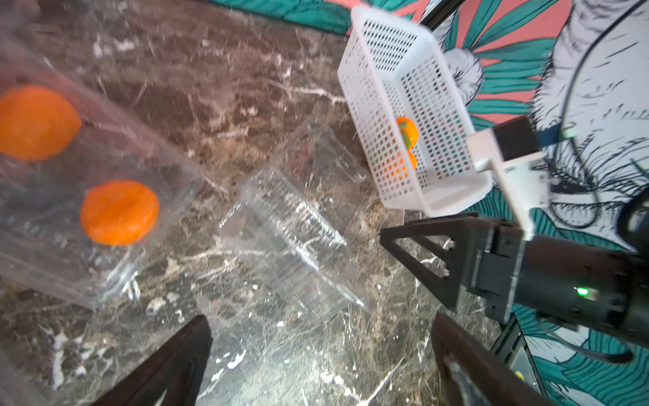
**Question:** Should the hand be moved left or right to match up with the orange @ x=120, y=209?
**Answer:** left

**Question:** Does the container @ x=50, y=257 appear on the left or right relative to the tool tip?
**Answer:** left

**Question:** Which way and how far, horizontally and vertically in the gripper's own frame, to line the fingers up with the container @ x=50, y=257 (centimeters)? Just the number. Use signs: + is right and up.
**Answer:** [-23.7, -4.8]

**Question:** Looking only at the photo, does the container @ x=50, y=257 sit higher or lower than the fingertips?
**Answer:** Higher

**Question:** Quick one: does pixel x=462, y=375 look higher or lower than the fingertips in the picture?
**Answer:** Lower

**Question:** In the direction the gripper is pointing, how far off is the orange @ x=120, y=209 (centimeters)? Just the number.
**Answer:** 10.7

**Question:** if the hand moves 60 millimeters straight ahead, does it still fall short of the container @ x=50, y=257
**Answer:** Yes

